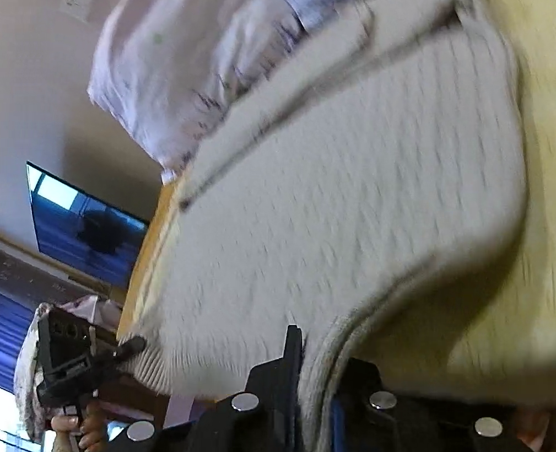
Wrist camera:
> Between the point at (455, 184) and the point at (401, 178), which is at greater depth? Tell me briefly.
The point at (401, 178) is deeper.
> Find the depth of the point at (386, 371). [inches] Tell me briefly.
About 5.6 in.
> Camera-wise, the point at (373, 142) or the point at (325, 437), which is closer? Tell me briefly.
It looks like the point at (325, 437) is nearer.
